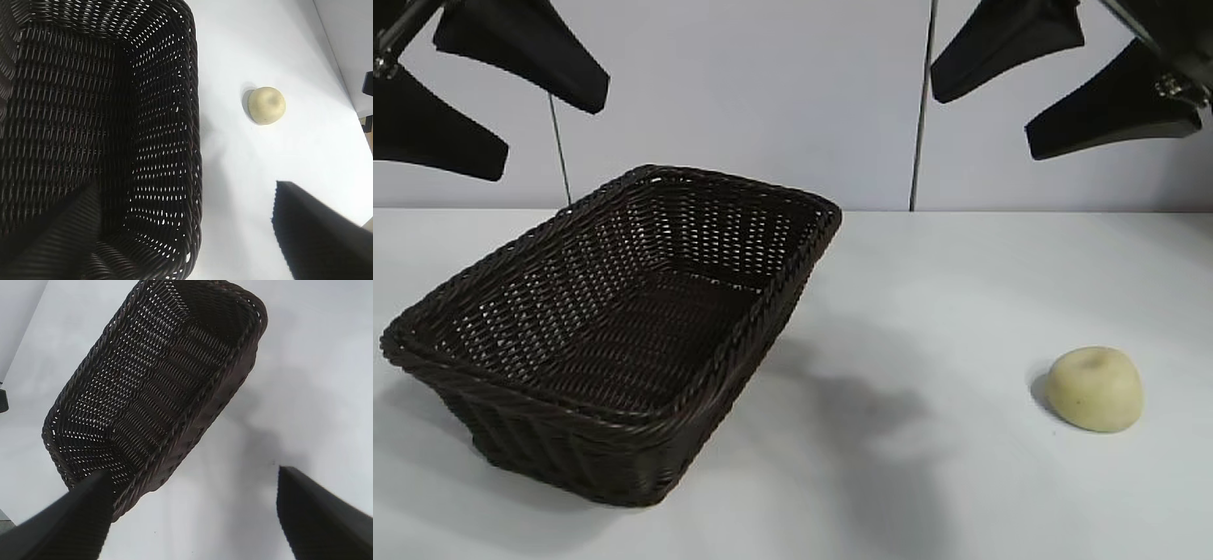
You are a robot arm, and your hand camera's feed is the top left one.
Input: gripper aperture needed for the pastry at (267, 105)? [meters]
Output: 0.078 m.
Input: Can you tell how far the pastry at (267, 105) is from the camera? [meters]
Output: 0.612 m.
